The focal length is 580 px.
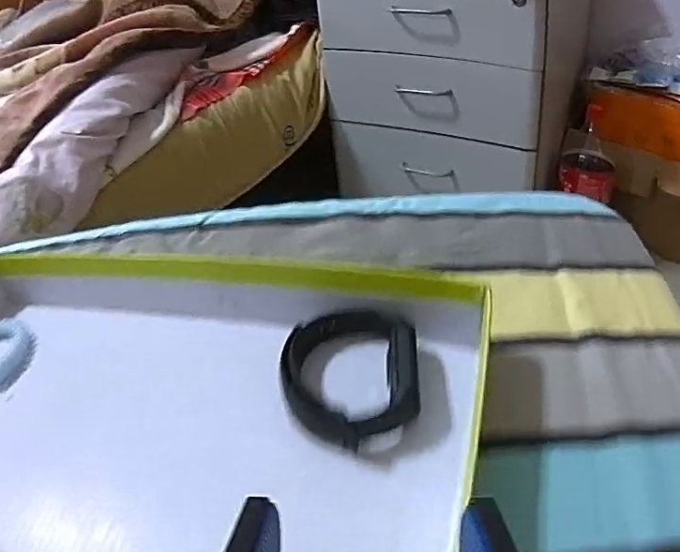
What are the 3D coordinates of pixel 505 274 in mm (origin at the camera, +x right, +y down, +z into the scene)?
(81, -2, 277)

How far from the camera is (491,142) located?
0.919 metres

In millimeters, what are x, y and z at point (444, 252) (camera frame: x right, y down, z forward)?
(53, -13, 296)

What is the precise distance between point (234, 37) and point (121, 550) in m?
0.981

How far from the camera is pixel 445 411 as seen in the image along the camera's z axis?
0.212 m

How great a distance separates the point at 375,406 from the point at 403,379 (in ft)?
0.067

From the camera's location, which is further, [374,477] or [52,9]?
[52,9]

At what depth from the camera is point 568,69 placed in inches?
38.22

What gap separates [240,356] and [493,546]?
17.2cm

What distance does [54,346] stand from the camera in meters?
0.269

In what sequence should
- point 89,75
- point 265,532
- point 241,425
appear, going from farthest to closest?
1. point 89,75
2. point 241,425
3. point 265,532

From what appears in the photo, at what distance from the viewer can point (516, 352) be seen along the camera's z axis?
0.769ft

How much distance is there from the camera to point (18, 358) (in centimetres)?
25.9

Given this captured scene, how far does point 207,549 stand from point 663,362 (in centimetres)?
19.9

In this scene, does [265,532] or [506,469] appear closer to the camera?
[265,532]

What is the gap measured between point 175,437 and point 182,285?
7.8 cm

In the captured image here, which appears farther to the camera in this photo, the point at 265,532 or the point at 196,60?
the point at 196,60

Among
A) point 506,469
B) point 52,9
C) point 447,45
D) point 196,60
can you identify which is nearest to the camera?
point 506,469

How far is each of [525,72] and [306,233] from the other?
64.8cm

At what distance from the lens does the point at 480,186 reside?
3.207 ft

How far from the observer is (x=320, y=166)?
118.5cm

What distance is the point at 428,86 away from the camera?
0.920 meters

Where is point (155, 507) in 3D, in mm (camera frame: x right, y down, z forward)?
(-68, 82, 190)
